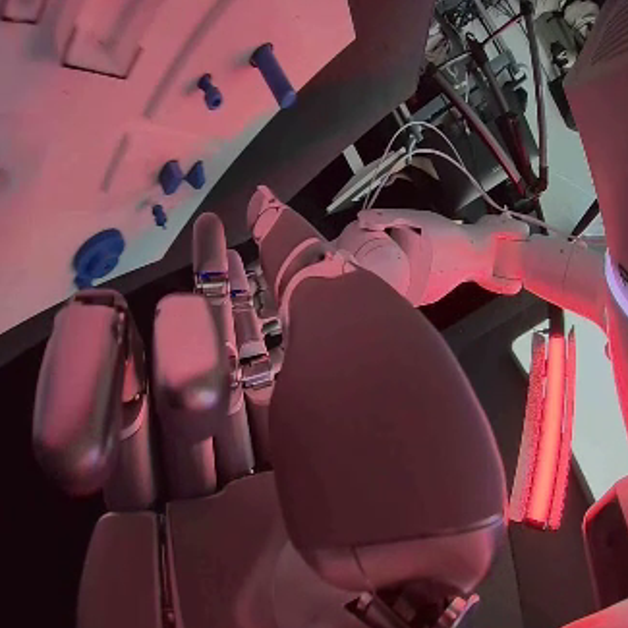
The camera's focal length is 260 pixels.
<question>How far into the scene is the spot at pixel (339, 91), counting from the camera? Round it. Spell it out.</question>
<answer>Thirteen inches.</answer>
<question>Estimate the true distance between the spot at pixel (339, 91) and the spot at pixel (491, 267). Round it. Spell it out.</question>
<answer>Thirteen inches.</answer>
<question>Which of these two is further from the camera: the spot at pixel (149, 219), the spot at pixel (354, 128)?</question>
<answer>The spot at pixel (354, 128).</answer>
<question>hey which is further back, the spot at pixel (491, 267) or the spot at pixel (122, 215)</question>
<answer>The spot at pixel (491, 267).</answer>
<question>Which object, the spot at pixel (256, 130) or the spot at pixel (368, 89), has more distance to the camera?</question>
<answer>The spot at pixel (368, 89).</answer>
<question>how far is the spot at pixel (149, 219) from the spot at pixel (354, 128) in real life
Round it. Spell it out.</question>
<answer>Eighteen inches.</answer>
